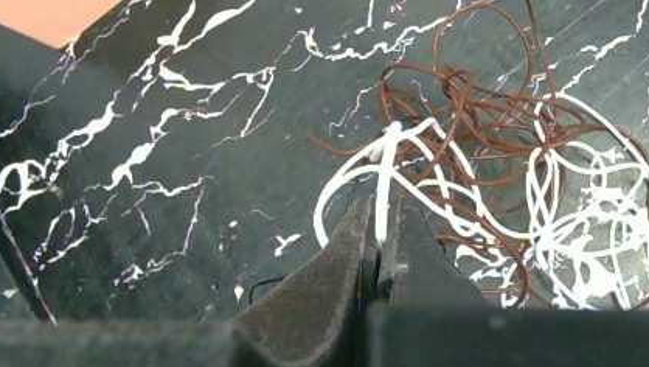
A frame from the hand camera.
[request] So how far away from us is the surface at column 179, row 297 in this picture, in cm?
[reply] 36.7 cm
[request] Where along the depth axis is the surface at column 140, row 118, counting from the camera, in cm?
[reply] 39.2 cm
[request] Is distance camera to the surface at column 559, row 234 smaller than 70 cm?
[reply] yep
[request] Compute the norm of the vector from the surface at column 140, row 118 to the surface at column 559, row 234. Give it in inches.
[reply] 9.3 in
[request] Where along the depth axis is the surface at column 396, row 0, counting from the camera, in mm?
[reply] 347 mm
